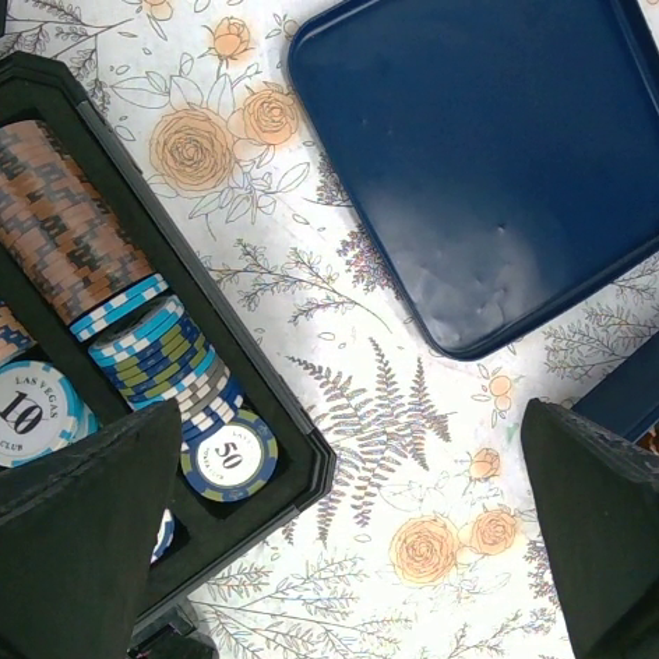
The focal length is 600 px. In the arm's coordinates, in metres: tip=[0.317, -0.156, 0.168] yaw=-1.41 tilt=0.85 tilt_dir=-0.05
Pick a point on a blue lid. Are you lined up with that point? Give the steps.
Blue lid: at (494, 154)
Spot straight below the gripper: (284, 365)
Error right in the image ≈ 0.109 m
Error up in the image ≈ 0.111 m
Image right, in the arm's axes = (cos(yaw), sin(yaw)) = (cos(-1.41), sin(-1.41)) = (0.160, -0.987)
Image up, in the arm's axes = (-sin(yaw), cos(yaw)) = (0.987, 0.160)
Move = error right * image right + error up * image up = 0.109 * (0.160, -0.987) + 0.111 * (0.987, 0.160) = (0.127, -0.090) m
New position = tip + move = (0.317, -0.156) + (0.127, -0.090) = (0.444, -0.246) m
Distance to move = sqrt(0.127^2 + (-0.090)^2) = 0.156 m
Lined up (within 0.02 m)? 0.156 >= 0.02, so no
